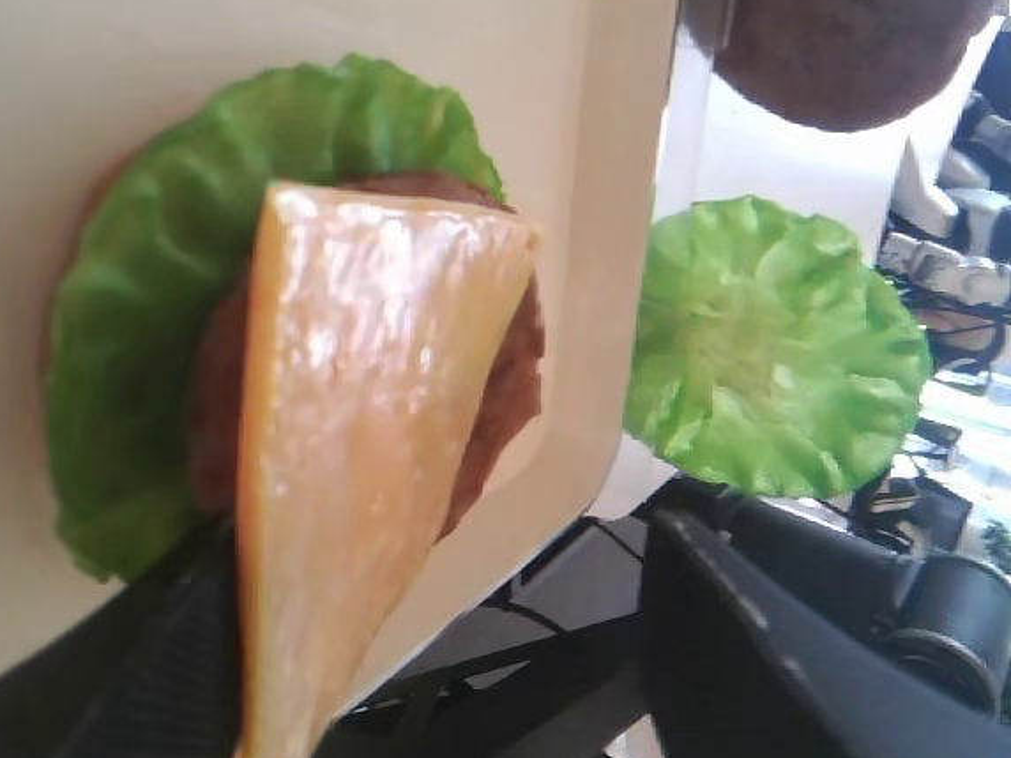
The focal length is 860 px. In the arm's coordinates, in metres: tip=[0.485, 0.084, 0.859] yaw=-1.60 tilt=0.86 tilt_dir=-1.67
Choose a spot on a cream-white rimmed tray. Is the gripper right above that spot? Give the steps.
Cream-white rimmed tray: pixel (30, 71)
Going straight down, the gripper lands at: (380, 509)
Gap right in the picture ~ -0.008 m
Gap up in the picture ~ 0.059 m
Picture right, in the arm's axes = (cos(yaw), sin(yaw)) = (cos(-1.60), sin(-1.60)) = (-0.029, -1.000)
Picture up, in the arm's axes = (-sin(yaw), cos(yaw)) = (1.000, -0.029)
Move = gap right * picture right + gap up * picture up = -0.008 * (-0.029, -1.000) + 0.059 * (1.000, -0.029) = (0.059, 0.006) m
Target = tip + move = (0.485, 0.084) + (0.059, 0.006) = (0.544, 0.090) m
Length of the move = sqrt(0.059**2 + 0.006**2) = 0.059 m
Lined up (within 0.02 m)? 0.059 >= 0.02, so no
